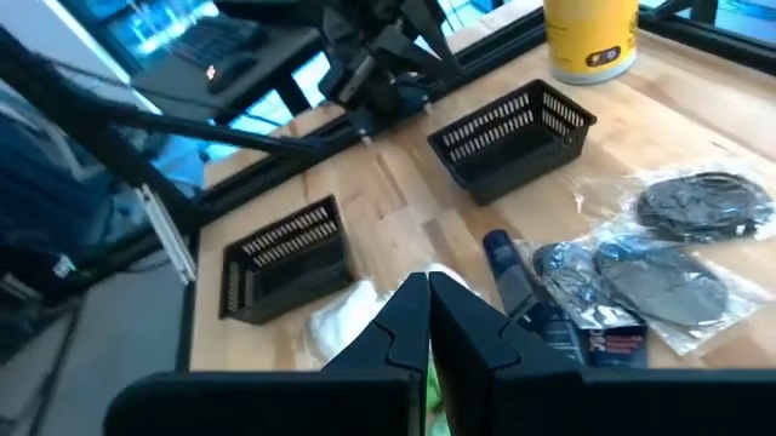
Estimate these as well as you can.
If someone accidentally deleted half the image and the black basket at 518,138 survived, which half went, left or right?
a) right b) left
b
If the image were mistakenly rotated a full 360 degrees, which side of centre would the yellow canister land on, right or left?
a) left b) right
b
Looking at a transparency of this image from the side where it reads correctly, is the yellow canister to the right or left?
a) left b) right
b
